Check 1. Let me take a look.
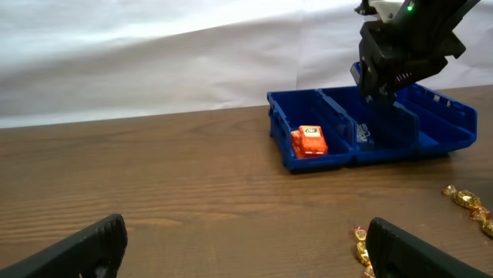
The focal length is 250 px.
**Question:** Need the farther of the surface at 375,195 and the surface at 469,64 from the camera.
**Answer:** surface at 469,64

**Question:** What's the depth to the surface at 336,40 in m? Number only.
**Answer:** 0.561

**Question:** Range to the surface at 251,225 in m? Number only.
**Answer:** 0.313

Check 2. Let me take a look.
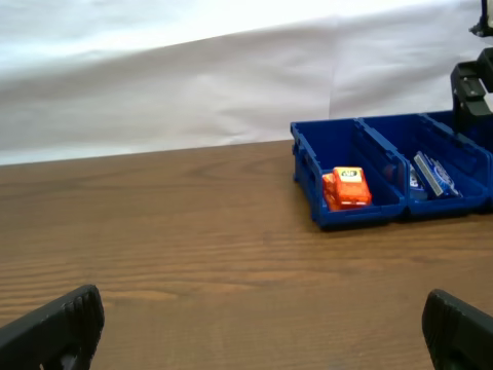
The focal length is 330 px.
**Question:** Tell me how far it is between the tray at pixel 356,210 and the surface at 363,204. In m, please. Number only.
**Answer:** 0.017

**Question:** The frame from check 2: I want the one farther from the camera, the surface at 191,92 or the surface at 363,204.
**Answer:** surface at 191,92

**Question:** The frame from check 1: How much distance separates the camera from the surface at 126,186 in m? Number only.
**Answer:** 0.389

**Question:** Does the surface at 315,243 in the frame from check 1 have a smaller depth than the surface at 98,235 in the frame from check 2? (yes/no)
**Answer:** Yes.

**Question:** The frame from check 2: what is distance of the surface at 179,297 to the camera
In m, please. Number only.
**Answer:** 0.322

